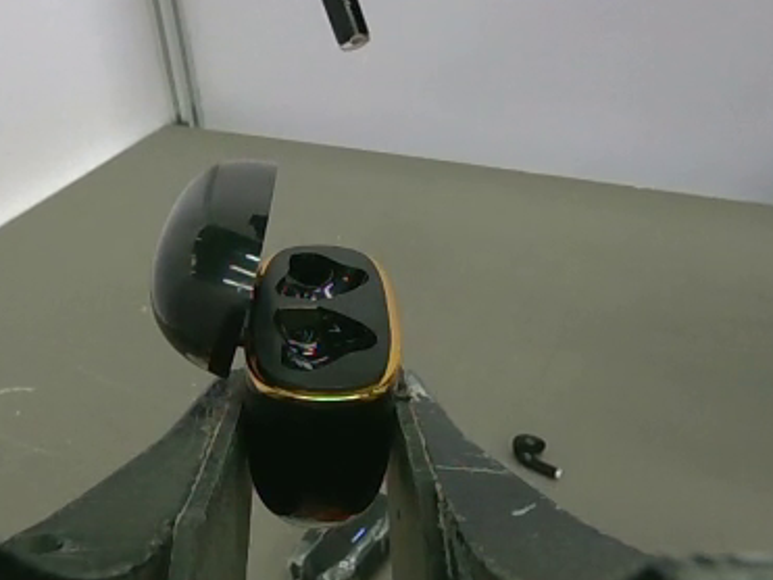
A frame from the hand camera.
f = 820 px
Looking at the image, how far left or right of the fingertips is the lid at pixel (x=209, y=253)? left: 1.5 centimetres
